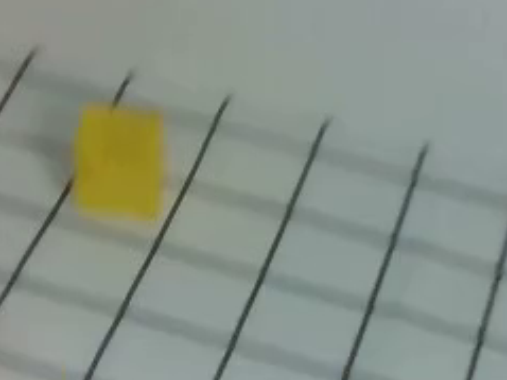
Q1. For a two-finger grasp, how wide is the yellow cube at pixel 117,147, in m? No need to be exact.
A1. 0.04 m.

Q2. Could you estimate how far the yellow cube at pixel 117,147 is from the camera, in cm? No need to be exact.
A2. 60 cm.

